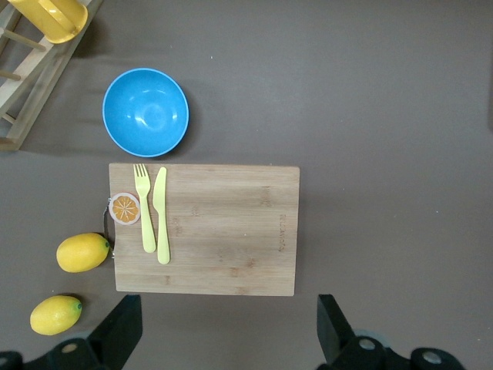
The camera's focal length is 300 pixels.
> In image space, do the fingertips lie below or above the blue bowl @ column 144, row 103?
below
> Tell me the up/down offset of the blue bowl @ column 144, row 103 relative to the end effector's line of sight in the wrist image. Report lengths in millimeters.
173 up
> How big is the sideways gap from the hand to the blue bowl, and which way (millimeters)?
164 left
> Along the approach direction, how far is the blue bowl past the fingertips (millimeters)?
347
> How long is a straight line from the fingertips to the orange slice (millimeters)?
413
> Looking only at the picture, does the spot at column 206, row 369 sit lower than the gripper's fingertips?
yes
